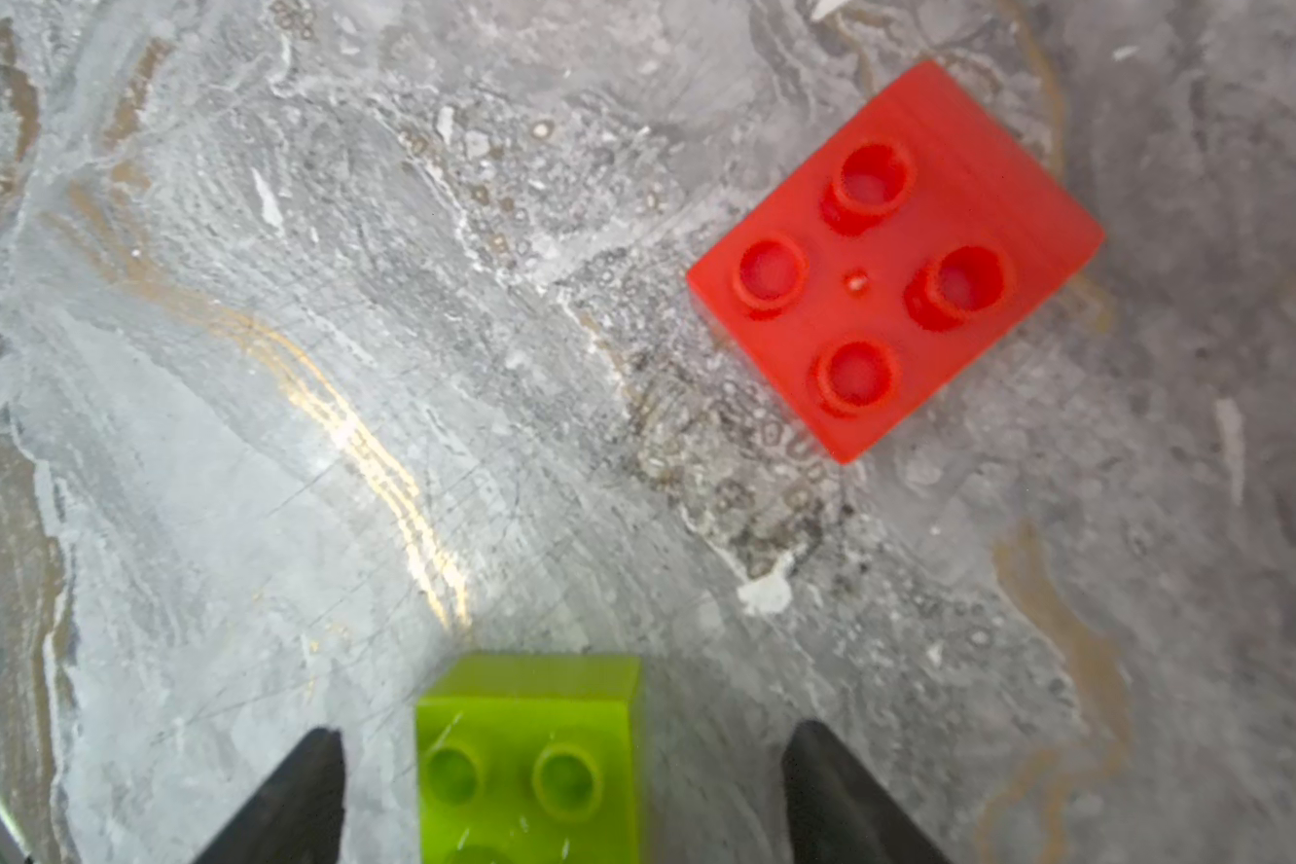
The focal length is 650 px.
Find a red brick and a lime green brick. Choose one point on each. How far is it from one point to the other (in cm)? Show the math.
Red brick: pixel (896, 261), depth ≈ 8.3 cm
Lime green brick: pixel (531, 806), depth ≈ 9.0 cm
Gap in the image plane ≈ 8.3 cm
Depth gap = 9.0 − 8.3 = 0.7 cm
Straight-line distance = √(gap in the image plane² + depth gap²) = √(8.3² + 0.7²) = 8.3 cm
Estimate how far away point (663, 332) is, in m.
0.109
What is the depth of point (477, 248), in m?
0.117
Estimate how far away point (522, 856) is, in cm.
9.1
